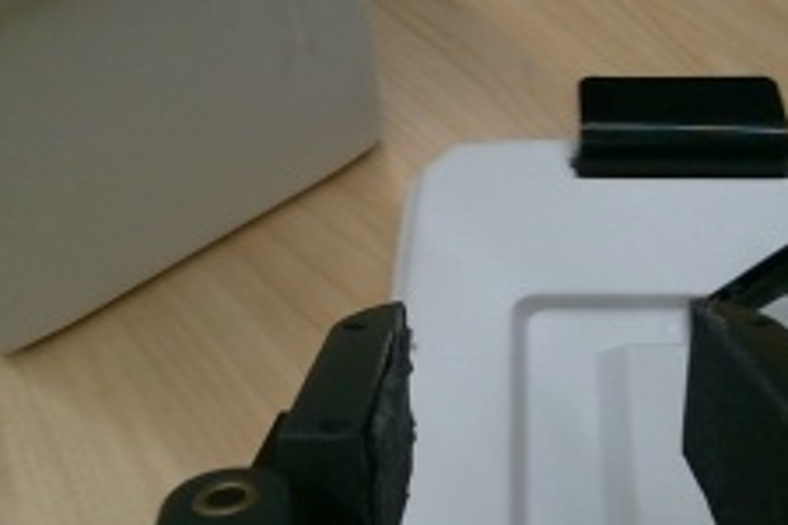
Estimate the physical length of the black latch near (695, 127) from the picture.
(A) 11.7 cm
(B) 6.0 cm
(C) 22.7 cm
(B)
Depth estimate for the black latch near (695, 127), please.
(A) 22.8 cm
(B) 12.6 cm
(C) 41.0 cm
(A)
